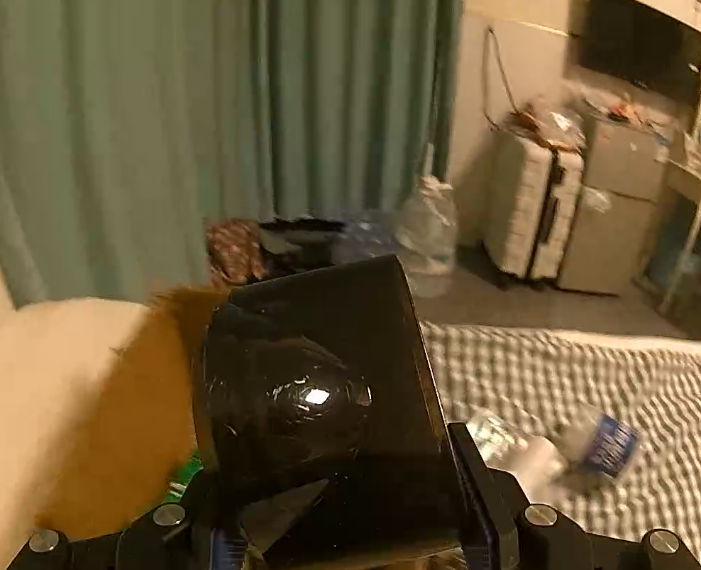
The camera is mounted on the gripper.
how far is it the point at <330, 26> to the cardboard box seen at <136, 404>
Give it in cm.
approximately 182.8 centimeters
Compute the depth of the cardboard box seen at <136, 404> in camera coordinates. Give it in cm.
approximately 32.4 centimeters
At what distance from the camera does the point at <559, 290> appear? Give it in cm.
approximately 179.0 centimeters
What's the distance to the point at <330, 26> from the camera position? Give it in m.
approximately 1.676 meters
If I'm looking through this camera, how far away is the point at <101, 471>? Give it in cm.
approximately 25.7 centimeters
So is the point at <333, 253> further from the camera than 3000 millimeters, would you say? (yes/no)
no
